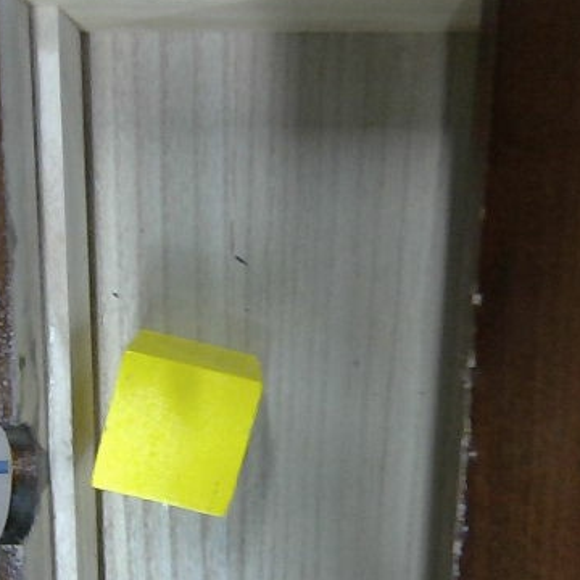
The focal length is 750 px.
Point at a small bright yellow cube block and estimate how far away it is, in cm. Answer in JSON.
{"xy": [184, 403], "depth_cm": 24.4}
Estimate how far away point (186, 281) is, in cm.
27.7
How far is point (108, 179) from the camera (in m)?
0.267
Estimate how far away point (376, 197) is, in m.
0.274
